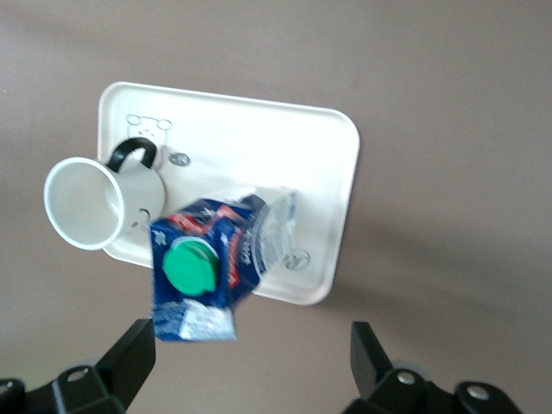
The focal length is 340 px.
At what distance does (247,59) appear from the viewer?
0.36 meters

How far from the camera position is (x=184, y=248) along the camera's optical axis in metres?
0.19

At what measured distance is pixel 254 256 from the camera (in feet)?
0.81

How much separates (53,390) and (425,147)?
34.4cm

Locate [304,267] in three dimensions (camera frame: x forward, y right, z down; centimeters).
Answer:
(39.1, 3.0, 6.9)

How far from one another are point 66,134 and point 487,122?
0.49 m

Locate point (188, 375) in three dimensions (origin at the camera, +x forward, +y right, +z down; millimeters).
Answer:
(457, -124, 231)

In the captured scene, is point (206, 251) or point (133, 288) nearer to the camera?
point (206, 251)

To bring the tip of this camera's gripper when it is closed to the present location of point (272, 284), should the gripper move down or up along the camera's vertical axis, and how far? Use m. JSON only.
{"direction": "down", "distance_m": 0.032}

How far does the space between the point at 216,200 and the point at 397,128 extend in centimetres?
20.1

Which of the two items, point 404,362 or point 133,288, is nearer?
point 404,362

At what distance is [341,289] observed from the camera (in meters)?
0.39

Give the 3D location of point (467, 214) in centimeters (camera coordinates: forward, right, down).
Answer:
(34.2, 19.6, 0.6)

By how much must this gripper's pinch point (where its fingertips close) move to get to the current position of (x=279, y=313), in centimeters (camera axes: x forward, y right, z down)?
(24.6, 1.2, 6.9)

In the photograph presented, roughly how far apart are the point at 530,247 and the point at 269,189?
0.28 m

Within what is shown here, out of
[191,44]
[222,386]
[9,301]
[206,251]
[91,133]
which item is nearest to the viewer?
[206,251]

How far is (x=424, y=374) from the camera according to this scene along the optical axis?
0.38 meters

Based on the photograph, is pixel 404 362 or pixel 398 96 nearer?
pixel 398 96

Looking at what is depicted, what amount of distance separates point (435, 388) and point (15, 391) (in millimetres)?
129

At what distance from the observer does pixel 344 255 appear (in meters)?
0.38

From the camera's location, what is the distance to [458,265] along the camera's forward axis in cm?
35.3

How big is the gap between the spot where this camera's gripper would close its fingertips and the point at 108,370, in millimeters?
70

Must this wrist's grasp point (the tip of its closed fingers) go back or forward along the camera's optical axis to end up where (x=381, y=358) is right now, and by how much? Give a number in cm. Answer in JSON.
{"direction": "back", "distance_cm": 4.7}

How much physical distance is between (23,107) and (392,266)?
1.658ft

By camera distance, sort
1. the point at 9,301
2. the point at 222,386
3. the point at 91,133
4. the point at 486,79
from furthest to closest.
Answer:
the point at 9,301, the point at 222,386, the point at 91,133, the point at 486,79

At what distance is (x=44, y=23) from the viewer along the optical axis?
40.6 cm

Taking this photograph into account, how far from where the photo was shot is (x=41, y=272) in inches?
18.90
